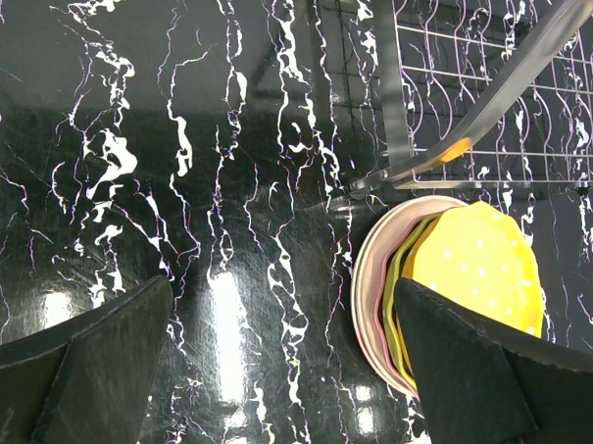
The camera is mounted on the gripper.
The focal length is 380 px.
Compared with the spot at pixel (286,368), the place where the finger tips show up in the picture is higher.
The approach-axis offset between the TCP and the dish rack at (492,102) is 0.129 metres.
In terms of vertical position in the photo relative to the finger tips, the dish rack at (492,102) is further up.
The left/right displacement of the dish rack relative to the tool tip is 0.122 metres to the right.
